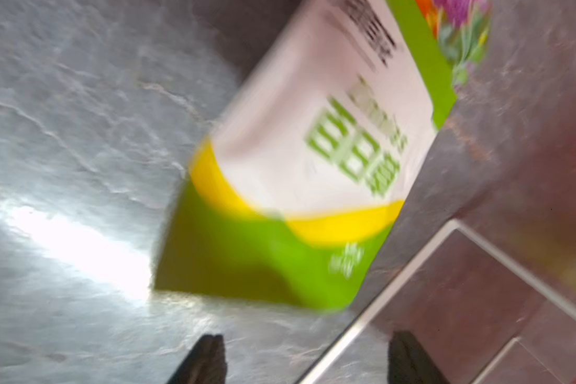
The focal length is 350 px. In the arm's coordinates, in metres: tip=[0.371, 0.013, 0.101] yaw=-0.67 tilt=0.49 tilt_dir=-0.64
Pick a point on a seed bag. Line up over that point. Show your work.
Seed bag: pixel (307, 162)
Going straight down, the gripper lands at: (217, 187)
Error right in the picture ≈ 0.017 m
Error up in the picture ≈ 0.035 m
Picture right, in the arm's axes = (cos(yaw), sin(yaw)) = (cos(-0.67), sin(-0.67)) = (0.784, -0.621)
Picture up, in the arm's axes = (-sin(yaw), cos(yaw)) = (0.621, 0.784)
Move = error right * picture right + error up * picture up = 0.017 * (0.784, -0.621) + 0.035 * (0.621, 0.784) = (0.035, 0.017) m
Target = tip + move = (0.371, 0.013) + (0.035, 0.017) = (0.406, 0.030) m
Length of the move = sqrt(0.035^2 + 0.017^2) = 0.039 m
Lined up before the move (within 0.02 m)? 0.039 >= 0.02, so no
